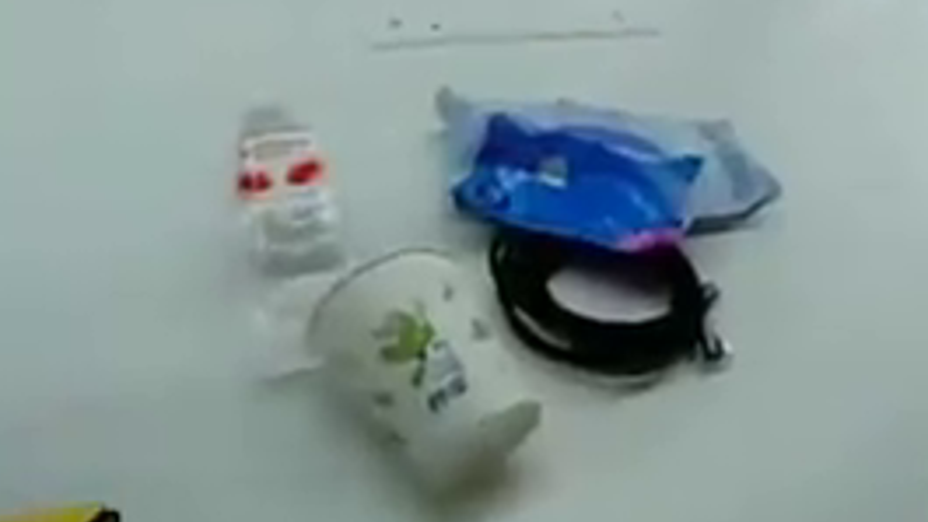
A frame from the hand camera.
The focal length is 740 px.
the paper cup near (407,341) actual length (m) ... 0.094
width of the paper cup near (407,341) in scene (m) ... 0.064
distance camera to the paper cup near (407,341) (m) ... 0.274
